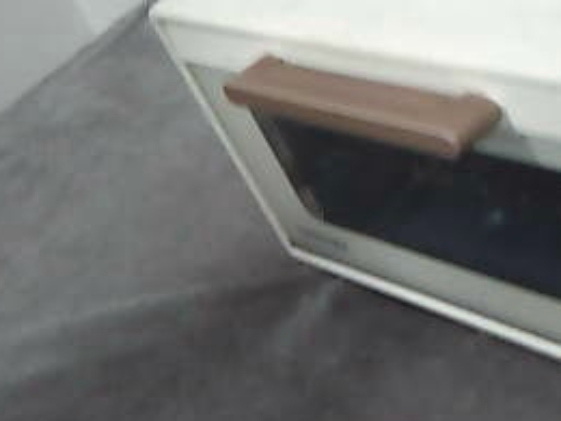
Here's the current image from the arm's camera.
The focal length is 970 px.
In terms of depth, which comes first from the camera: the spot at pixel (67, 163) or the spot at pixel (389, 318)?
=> the spot at pixel (389, 318)
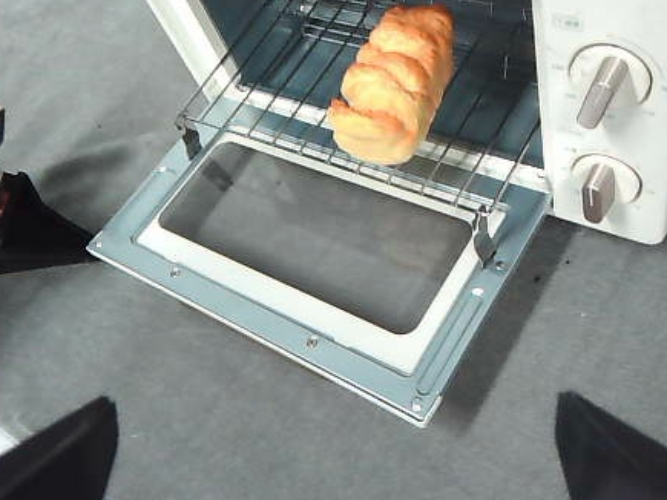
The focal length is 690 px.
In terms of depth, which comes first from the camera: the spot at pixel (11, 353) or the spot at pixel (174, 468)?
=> the spot at pixel (174, 468)
